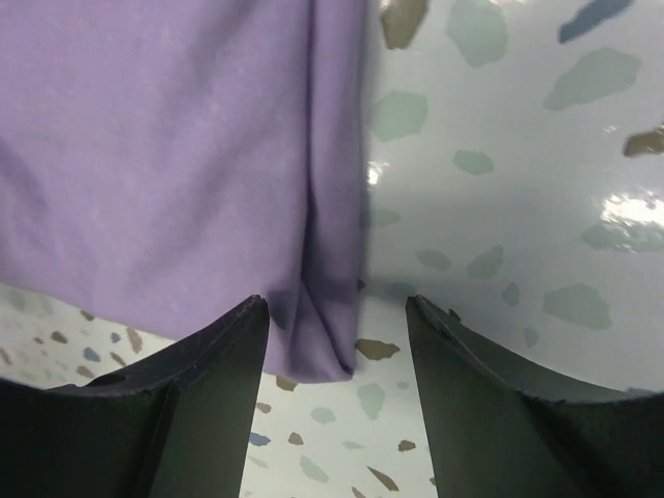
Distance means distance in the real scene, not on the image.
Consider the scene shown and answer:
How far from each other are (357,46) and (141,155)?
88 millimetres

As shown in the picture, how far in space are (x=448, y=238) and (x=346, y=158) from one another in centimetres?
4.3

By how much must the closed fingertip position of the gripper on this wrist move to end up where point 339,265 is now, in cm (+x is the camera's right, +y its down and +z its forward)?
(0.1, -1.4, 0.1)

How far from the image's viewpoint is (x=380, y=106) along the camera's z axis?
0.414 ft

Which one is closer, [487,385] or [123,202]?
[487,385]

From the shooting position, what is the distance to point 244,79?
121 millimetres

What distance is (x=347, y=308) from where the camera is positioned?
0.160 metres

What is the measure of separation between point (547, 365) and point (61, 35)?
0.212 metres

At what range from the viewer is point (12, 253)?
0.217m

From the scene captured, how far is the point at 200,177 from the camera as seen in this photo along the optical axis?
0.462 feet

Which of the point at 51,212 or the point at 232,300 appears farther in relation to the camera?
the point at 51,212

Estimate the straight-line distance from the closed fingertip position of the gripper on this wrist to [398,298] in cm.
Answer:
2.4

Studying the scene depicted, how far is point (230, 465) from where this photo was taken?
0.101 meters

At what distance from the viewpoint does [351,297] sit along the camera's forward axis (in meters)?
0.158

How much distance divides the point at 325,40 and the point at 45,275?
0.195m

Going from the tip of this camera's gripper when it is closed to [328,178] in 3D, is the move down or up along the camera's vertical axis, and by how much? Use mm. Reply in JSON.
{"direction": "up", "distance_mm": 43}

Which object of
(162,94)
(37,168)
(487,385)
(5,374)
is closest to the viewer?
(487,385)

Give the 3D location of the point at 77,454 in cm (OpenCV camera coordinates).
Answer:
(-3.2, 2.4, 4.8)

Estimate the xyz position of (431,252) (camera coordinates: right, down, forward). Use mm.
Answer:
(31, -1, 140)

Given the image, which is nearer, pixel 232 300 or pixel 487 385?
pixel 487 385

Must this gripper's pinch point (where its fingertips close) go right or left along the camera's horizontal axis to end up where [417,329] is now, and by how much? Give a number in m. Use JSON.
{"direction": "right", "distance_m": 0.027}

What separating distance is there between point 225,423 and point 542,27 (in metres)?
0.124

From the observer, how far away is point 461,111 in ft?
0.384

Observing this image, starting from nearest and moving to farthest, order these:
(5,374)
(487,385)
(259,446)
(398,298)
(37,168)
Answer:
(487,385)
(398,298)
(37,168)
(259,446)
(5,374)

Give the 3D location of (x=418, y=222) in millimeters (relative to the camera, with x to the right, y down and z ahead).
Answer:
(26, -11, 137)

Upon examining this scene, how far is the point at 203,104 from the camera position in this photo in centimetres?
12.8
